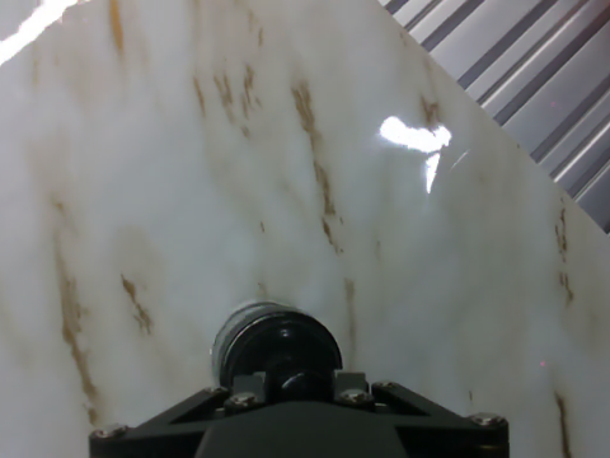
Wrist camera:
> How much distance separates the camera from the surface at (27, 283)?
A) 399 mm
B) 203 mm
C) 786 mm
A
> How much distance separates the camera from the surface at (55, 149)?
A) 1266 mm
B) 407 mm
C) 718 mm
D) 2233 mm
B
> Give me the depth of the surface at (26, 374).
A) 1143 mm
B) 672 mm
C) 1944 mm
D) 395 mm
D
> I'd like to know the distance between the surface at (26, 374) and the surface at (23, 134).
A) 309 mm
B) 166 mm
C) 89 mm
B
> Estimate, in the real 3D scene, the distance from the surface at (273, 90) to the surface at (27, 283).
A) 220 mm
B) 104 mm
A
> Give the depth of the surface at (23, 134) relative to the camera.
A) 727 mm
B) 406 mm
C) 126 mm
D) 226 mm
B
> Distance from the surface at (55, 149) to the surface at (214, 140)?
A) 110 mm
B) 222 mm
A
